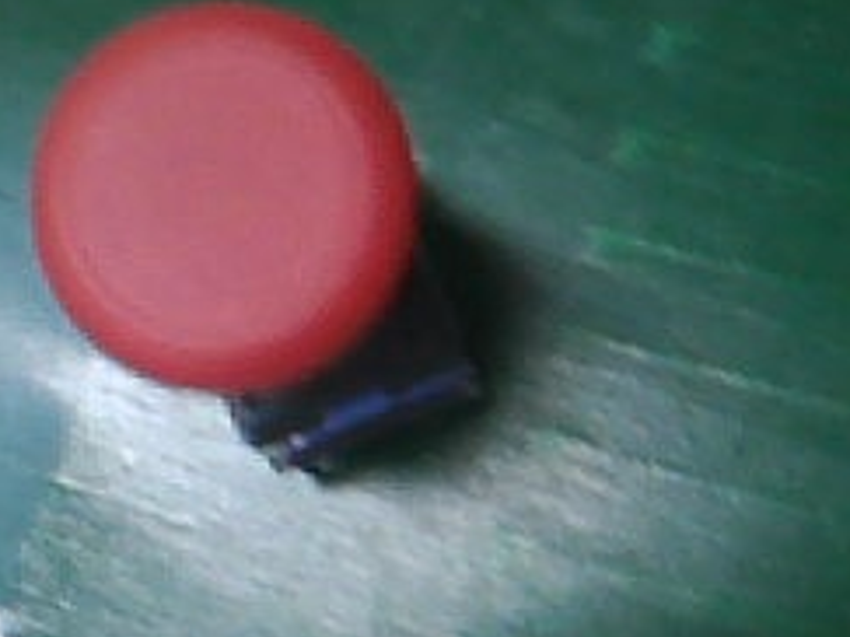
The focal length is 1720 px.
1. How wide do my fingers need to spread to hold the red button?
roughly 0.035 m
